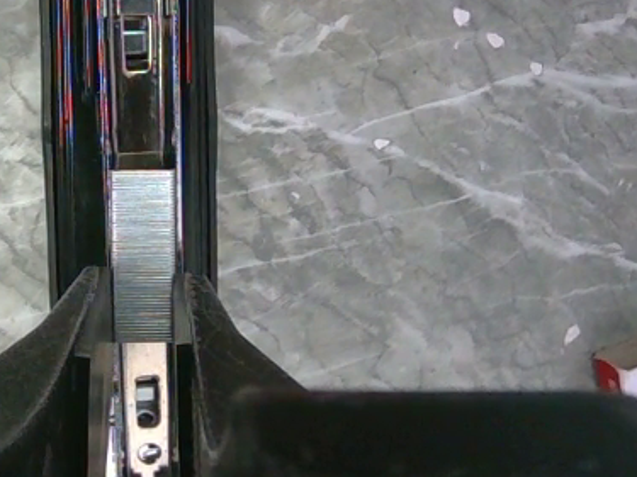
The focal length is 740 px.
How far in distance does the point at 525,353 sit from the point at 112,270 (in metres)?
0.123

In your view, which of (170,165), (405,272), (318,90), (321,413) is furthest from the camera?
(405,272)

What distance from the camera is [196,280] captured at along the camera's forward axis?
0.135 meters

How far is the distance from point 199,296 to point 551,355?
0.416 feet

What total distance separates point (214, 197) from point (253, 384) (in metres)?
0.086

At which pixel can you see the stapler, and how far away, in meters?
(131, 46), 0.133 meters

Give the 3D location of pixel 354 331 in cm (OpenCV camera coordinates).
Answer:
(0.8, 2.4, 19.9)

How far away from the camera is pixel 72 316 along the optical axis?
0.113 m

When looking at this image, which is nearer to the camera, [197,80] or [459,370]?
[197,80]

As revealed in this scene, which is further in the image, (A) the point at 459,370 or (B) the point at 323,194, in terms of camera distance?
(A) the point at 459,370

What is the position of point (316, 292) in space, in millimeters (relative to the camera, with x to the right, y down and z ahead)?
(-1, 14, 193)

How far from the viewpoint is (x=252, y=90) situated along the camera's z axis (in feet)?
0.565

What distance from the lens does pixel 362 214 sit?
19.0 centimetres

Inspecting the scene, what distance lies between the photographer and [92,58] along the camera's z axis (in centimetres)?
13.5

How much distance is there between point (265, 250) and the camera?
18.5 centimetres

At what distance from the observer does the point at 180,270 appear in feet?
0.480

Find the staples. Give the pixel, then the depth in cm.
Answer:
(143, 253), 14.3 cm

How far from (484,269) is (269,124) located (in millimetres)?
71

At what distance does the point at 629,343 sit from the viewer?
8.83 inches
